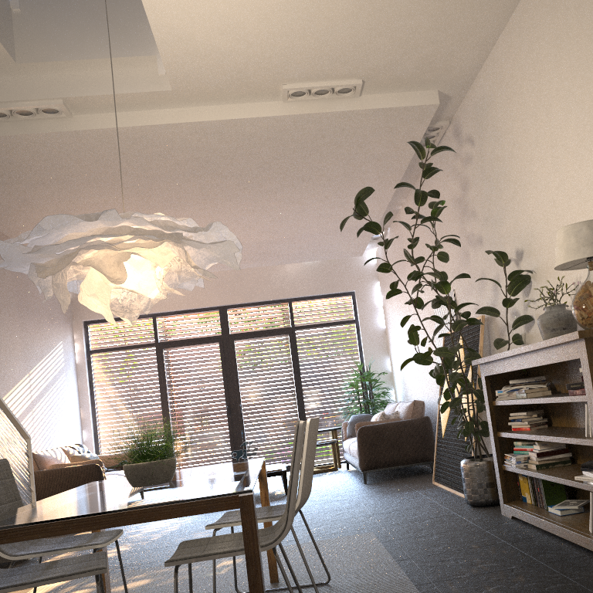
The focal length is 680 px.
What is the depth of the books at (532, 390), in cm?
475.3
